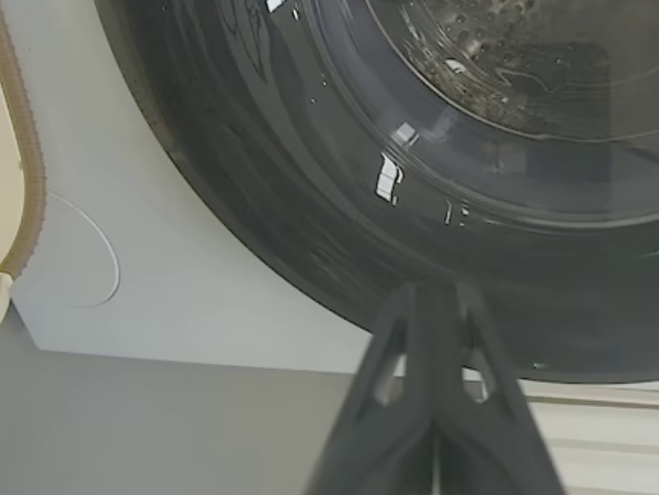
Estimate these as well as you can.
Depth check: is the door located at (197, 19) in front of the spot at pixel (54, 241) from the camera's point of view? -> Yes.
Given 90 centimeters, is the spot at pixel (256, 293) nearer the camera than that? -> Yes.
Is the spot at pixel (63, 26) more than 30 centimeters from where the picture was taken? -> Yes.
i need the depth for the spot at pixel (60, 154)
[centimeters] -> ~50 centimeters.
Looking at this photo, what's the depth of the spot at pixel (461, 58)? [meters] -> ~0.38 meters.
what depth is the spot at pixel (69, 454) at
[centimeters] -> ~71 centimeters.
